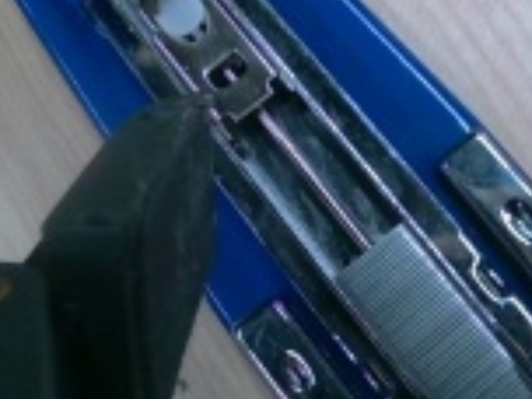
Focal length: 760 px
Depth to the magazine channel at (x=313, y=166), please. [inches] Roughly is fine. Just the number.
5
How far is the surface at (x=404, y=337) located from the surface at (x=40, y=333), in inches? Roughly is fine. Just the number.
3
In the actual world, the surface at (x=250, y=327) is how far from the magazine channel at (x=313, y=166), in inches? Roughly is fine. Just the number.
1
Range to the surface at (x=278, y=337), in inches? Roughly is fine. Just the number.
5
